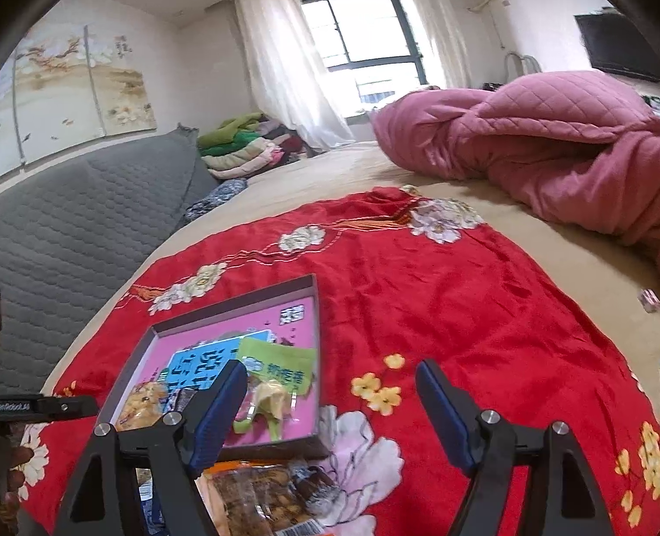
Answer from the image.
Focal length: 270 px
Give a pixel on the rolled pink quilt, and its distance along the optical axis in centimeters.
(533, 134), 34 cm
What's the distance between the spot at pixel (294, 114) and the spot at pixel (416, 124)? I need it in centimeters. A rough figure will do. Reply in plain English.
Somewhere around 217 cm.
